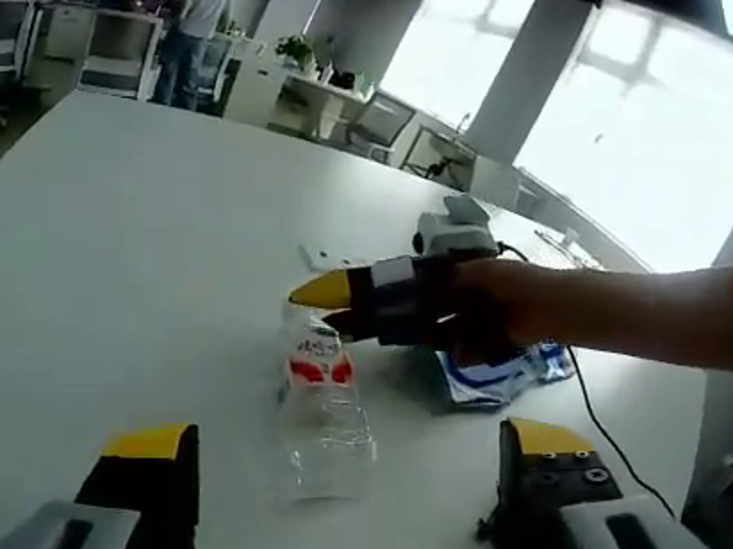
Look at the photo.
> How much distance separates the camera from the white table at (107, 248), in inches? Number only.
12
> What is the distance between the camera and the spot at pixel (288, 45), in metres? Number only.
3.03
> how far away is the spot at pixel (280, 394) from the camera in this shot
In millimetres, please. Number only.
281
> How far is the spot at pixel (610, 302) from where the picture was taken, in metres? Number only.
0.26
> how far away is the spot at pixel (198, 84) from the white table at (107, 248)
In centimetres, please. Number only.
249
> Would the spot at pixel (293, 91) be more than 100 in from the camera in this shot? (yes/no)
yes
